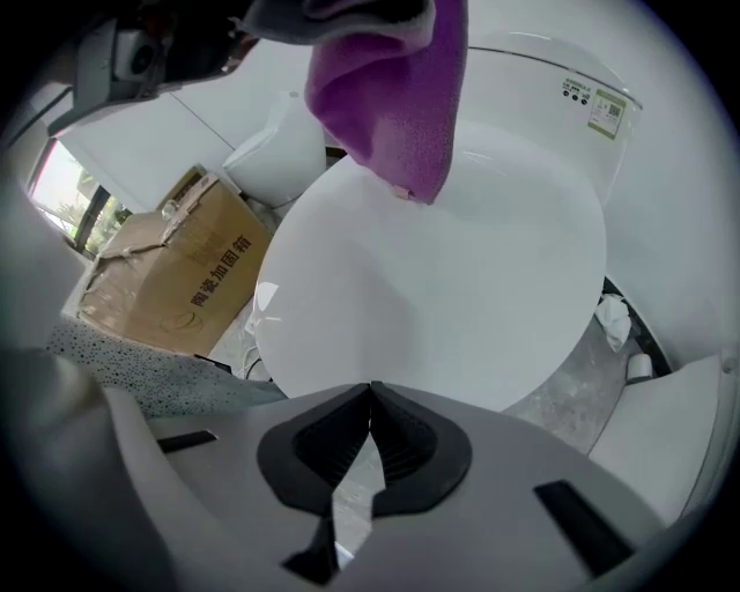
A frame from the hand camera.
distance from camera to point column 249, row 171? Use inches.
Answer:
28.2
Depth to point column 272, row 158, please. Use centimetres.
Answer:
72.4
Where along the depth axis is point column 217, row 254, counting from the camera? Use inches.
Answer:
20.6
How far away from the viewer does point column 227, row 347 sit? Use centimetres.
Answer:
65.6
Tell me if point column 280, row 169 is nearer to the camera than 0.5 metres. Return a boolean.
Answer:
false
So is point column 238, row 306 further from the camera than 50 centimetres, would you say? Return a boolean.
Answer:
true
